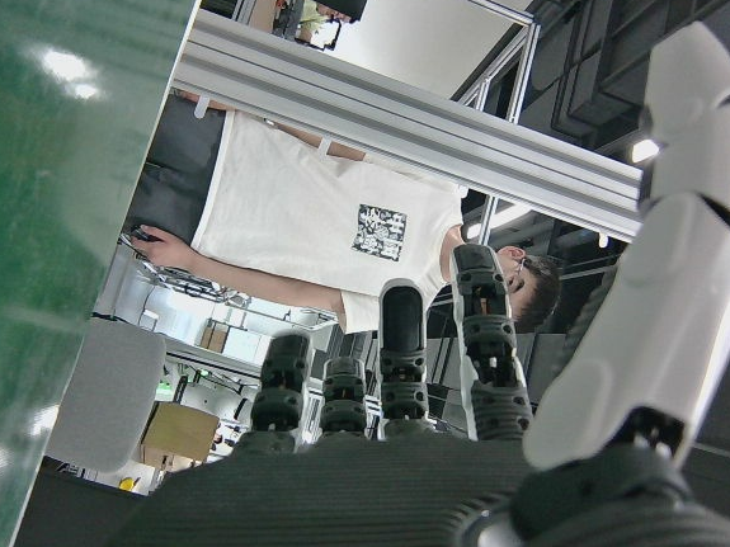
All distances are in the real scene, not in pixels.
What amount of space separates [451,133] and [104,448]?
1.466 m

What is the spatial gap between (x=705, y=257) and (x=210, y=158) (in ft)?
4.153

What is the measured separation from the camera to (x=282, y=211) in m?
1.273

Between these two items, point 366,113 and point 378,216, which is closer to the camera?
point 366,113

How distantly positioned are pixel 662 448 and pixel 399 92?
1.495 feet

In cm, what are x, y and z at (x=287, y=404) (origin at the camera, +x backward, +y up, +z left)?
(-19.4, -4.3, 2.6)

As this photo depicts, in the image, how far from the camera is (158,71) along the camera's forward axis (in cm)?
24.3

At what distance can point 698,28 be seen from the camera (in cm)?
10.7

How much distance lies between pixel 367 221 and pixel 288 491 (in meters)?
1.215

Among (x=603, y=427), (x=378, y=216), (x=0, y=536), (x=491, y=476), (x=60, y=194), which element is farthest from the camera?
(x=378, y=216)

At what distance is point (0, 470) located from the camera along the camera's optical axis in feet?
0.646

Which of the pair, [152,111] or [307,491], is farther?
[152,111]

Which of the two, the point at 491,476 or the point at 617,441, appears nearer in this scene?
the point at 617,441

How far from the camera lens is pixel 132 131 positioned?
0.758 ft

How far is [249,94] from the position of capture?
477mm

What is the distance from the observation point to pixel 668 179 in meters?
0.089

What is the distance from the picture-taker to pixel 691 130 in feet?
0.300

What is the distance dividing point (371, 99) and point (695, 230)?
43.5cm

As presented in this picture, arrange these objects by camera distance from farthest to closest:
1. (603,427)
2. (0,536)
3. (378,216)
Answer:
(378,216), (0,536), (603,427)

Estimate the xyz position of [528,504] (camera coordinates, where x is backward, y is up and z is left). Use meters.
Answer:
(-0.082, -0.032, -0.023)

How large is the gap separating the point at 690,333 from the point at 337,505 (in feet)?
0.186

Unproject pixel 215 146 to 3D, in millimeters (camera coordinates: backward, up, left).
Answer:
(-1265, 271, 320)

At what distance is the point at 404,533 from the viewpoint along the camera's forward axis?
0.085 meters
